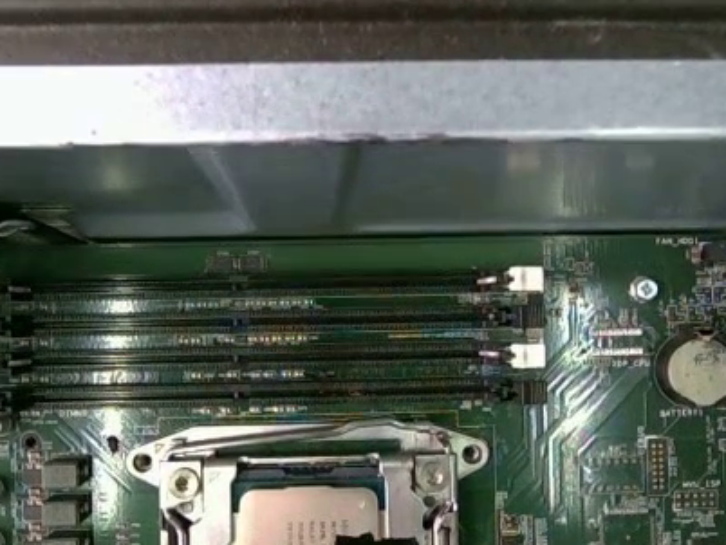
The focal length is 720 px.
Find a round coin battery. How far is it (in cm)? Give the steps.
Position in the image: (694, 374)
Edges: (695, 331), (695, 406)
Apparent span = 406 - 331 = 75 px
Physical span: about 2.2 cm
Distance = focal length * physical span / apparent span = 720 * 2.2 / 75 = 21.1 cm
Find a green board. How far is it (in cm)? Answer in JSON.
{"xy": [605, 462], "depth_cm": 20.7}
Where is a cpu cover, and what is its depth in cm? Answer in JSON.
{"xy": [434, 482], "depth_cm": 20.0}
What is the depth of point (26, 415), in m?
0.203
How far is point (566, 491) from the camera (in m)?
0.207
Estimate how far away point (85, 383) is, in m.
0.203
